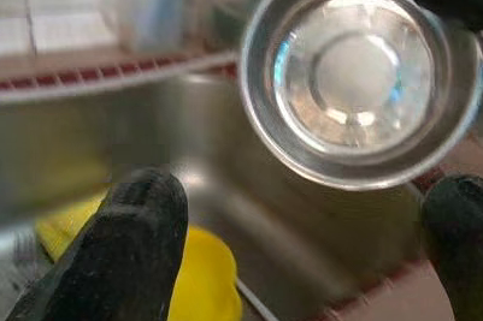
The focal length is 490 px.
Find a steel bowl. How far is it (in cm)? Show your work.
Pixel: (401, 84)
Edge pixels: (257, 130), (441, 22)
Size in pixels = √((441 − 257)² + (130 − 22)²) = 213 px
Physical size ≈ 13.1 cm
Distance = focal length × physical size ÷ size in pixels = 490 × 13.1 ÷ 213 = 30.1 cm
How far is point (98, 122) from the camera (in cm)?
46.1
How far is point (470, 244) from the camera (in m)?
0.083
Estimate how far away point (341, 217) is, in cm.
43.5
